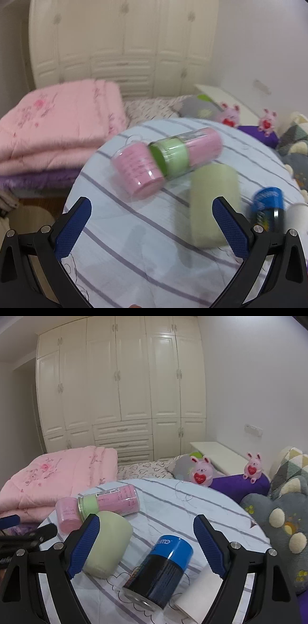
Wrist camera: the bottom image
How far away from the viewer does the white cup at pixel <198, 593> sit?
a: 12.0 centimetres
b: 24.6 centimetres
a
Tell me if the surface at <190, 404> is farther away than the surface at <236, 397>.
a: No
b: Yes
b
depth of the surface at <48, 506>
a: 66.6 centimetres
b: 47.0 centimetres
a
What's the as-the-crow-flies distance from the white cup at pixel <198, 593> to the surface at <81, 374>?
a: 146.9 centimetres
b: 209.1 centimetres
b
